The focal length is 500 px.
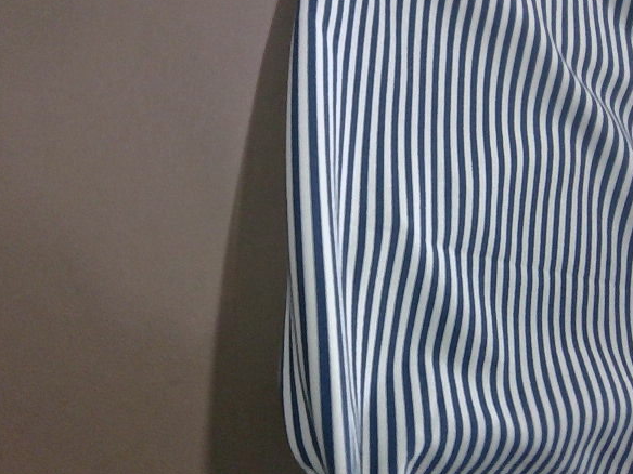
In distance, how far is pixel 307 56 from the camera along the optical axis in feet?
0.620

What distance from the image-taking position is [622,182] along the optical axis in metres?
0.231

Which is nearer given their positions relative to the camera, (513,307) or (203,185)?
(203,185)

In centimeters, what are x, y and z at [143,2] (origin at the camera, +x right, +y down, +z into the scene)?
(-6.2, -8.4, 18.1)

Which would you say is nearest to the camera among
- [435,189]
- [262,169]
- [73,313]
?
[73,313]

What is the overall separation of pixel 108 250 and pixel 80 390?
0.045 m

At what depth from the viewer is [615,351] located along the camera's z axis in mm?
229

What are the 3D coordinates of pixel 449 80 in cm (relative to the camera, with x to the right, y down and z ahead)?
(5.8, -6.8, 22.2)

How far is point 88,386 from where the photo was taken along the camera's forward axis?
0.159 metres

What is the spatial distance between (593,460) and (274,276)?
0.165 m

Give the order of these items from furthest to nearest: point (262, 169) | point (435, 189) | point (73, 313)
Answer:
1. point (435, 189)
2. point (262, 169)
3. point (73, 313)

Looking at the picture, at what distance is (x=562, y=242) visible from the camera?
8.92 inches

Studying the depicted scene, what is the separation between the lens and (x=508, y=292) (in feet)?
0.716

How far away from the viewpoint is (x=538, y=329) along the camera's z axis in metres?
0.220

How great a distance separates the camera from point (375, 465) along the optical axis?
0.585 ft

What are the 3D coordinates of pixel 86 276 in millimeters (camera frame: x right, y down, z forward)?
(-75, 13, 163)

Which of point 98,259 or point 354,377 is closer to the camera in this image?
point 98,259

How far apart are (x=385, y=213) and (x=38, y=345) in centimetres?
13.2

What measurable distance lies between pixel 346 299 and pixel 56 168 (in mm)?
112

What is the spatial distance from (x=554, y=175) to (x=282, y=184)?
123mm

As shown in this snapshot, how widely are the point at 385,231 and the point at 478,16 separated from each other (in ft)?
0.349

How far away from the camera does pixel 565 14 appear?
0.786 ft

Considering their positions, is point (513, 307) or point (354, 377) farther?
point (513, 307)
